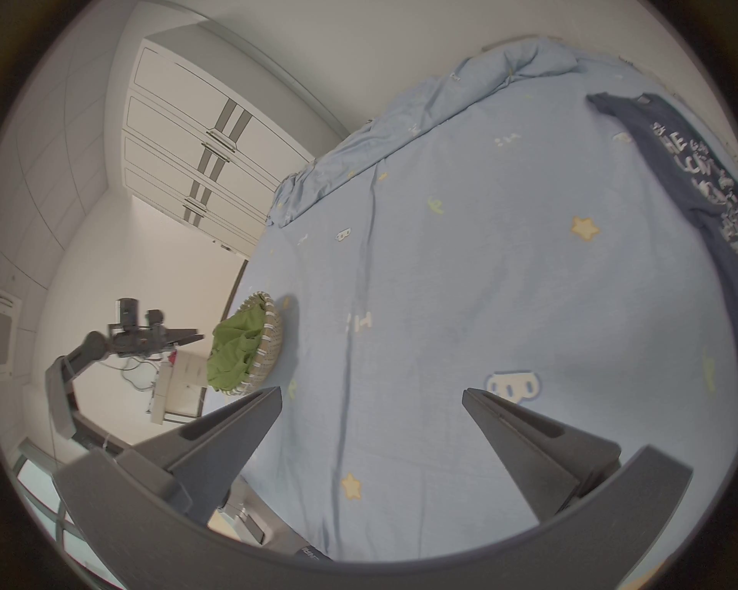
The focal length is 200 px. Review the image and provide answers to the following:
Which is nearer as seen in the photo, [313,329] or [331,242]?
[313,329]

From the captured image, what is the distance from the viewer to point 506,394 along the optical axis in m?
0.157

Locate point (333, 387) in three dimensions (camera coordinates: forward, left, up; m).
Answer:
(0.293, 0.056, -0.143)

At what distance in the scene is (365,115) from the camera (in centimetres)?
116.8

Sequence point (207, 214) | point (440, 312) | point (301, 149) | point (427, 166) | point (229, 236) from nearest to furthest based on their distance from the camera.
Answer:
1. point (440, 312)
2. point (427, 166)
3. point (301, 149)
4. point (207, 214)
5. point (229, 236)

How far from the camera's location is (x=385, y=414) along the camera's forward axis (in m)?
0.225

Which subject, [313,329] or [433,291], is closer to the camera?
[433,291]

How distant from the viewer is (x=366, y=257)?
0.374 metres

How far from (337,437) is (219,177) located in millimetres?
1776

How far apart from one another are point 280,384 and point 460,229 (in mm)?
445

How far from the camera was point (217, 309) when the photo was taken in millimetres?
2318

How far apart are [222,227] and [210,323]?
148.0 cm

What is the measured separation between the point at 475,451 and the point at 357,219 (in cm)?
47.2

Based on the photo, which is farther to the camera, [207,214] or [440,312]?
[207,214]

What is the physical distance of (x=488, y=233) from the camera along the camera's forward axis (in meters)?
0.235

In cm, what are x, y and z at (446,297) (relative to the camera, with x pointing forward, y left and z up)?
(24.1, -9.7, -0.2)

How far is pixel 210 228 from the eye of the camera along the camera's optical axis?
65.37 inches

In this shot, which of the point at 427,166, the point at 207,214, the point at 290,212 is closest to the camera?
the point at 427,166

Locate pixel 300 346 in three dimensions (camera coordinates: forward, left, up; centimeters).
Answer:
(38.9, 14.1, -10.3)

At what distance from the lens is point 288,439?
0.999 ft

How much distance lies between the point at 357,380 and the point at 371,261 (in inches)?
7.99

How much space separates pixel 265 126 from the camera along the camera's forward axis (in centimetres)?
84.6

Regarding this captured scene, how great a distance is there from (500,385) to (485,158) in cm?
36.6
